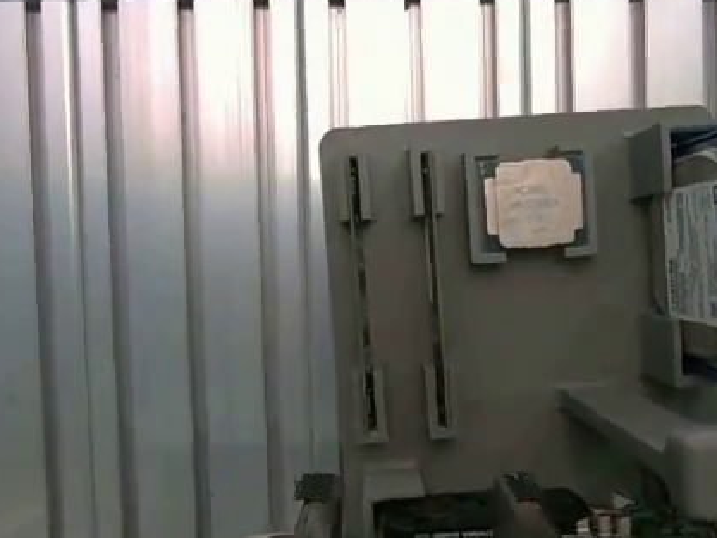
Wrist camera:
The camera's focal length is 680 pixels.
Q: What's the as-the-crow-flies distance from the ram at pixel column 432, row 296 to the spot at column 2, row 279?
A: 22.8 cm
Q: How far is the ram at pixel column 432, row 296 from me, looking through this camera?
A: 34.5 cm
Q: How far into the scene is the spot at column 339, row 148, counting from the camera?
A: 35.2 cm
Q: Is it more than 20 cm from the camera to the spot at column 434, row 336? Answer yes or no.
A: Yes
Q: The spot at column 508, row 399 and the spot at column 532, row 50: distance?
A: 18.5 cm
Q: the depth at the spot at column 532, row 50?
A: 36.0 cm
Q: what is distance of the spot at column 298, row 239 to the camera
A: 36.1 cm
